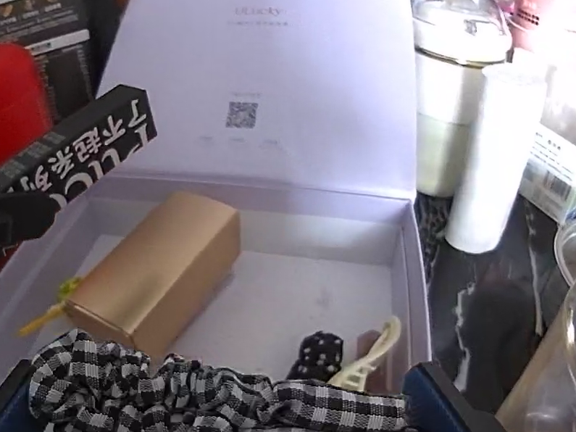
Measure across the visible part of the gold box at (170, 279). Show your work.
Actual span ≈ 5.8 cm
Opposite edges: (121, 241), (204, 306)
Span in the image = √((204 - 121)² + (306 - 241)²) = 105 px
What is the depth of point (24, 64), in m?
0.24
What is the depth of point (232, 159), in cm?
27.2
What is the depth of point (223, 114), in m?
0.28
